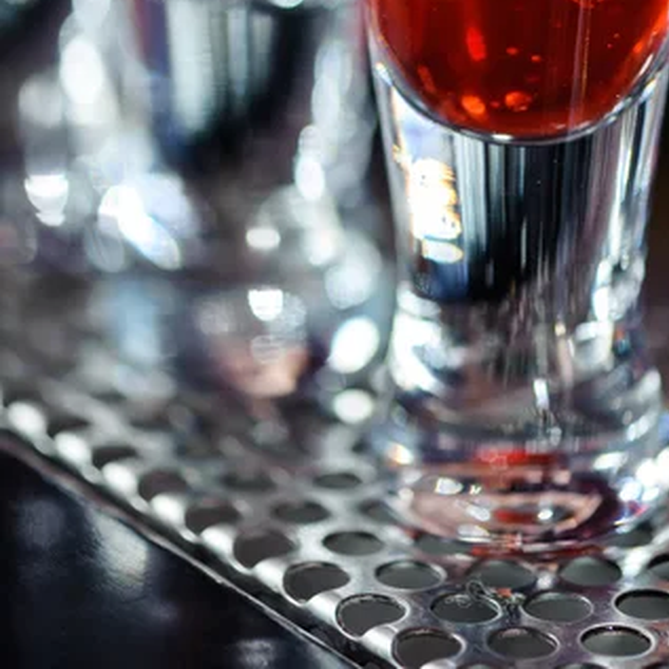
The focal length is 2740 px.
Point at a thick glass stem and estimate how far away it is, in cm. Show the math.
Location: (526, 326)
Edges: (518, 144), (530, 541)
Size in pixels = √((530 - 518)² + (541 - 144)²) = 397 px
Actual size ≈ 4.8 cm
Distance = focal length × actual size / size in pixels = 2740 × 4.8 / 397 = 33.1 cm
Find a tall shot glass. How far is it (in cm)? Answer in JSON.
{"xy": [524, 43], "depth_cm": 31.3}
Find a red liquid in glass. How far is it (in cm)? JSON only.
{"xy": [520, 7], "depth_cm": 31.1}
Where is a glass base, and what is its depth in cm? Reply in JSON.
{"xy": [528, 488], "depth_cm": 32.9}
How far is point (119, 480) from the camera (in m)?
0.335
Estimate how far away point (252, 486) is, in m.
0.336
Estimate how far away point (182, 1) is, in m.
0.420
